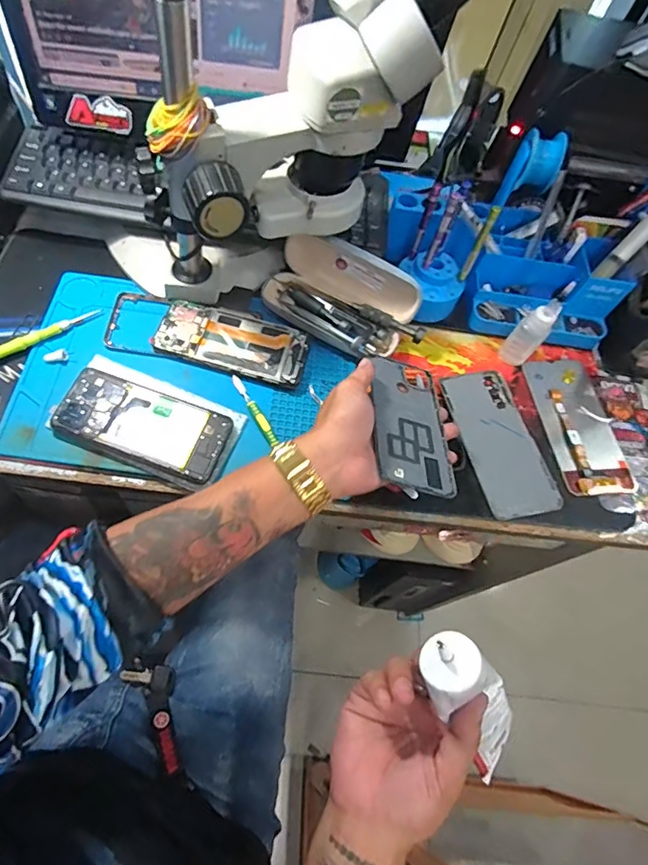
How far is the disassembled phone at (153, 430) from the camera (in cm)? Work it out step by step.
Edge pixels: (64, 395), (221, 459)
Actual size across the view ≈ 16.3 cm
Size in pixels = sqrt((221 - 64)^2 + (459 - 395)^2) = 170 px
Focal length ≈ 480 px
Distance = focal length * actual size / size in pixels = 480 * 16.3 / 170 = 46.0 cm
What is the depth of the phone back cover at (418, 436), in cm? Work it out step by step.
Edge pixels: (395, 360), (419, 493)
Actual size across the view ≈ 12.6 cm
Size in pixels = sqrt((419 - 395)^2 + (493 - 360)^2) = 135 px
Distance = focal length * actual size / size in pixels = 480 * 12.6 / 135 = 44.8 cm
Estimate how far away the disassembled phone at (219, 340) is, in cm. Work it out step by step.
Edge pixels: (161, 321), (305, 362)
Actual size across the view ≈ 16.1 cm
Size in pixels = sqrt((305 - 161)^2 + (362 - 321)^2) = 150 px
Distance = focal length * actual size / size in pixels = 480 * 16.1 / 150 = 51.5 cm
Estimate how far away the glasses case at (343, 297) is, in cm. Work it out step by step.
Edge pixels: (285, 262), (424, 332)
Actual size across the view ≈ 16.8 cm
Size in pixels = sqrt((424 - 285)^2 + (332 - 262)^2) = 156 px
Distance = focal length * actual size / size in pixels = 480 * 16.8 / 156 = 51.7 cm
